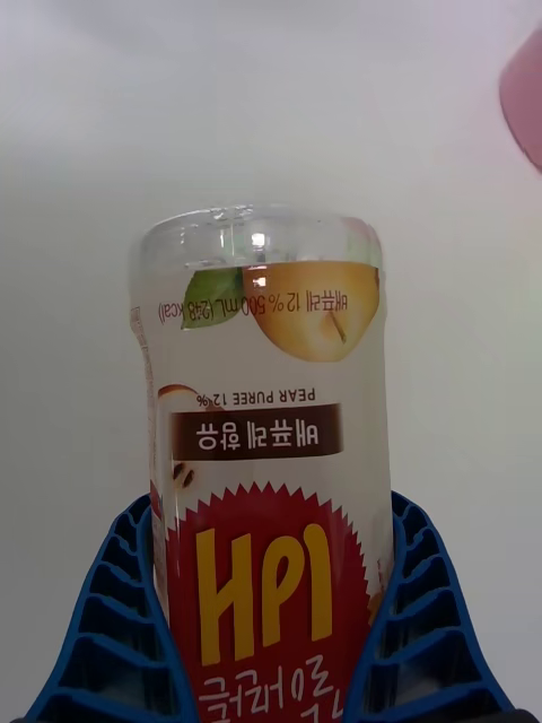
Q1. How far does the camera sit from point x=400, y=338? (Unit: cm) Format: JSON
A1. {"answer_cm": 23.5}

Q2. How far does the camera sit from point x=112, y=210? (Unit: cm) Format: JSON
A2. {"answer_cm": 21.2}

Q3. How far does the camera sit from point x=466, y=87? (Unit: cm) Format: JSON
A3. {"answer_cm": 32.3}

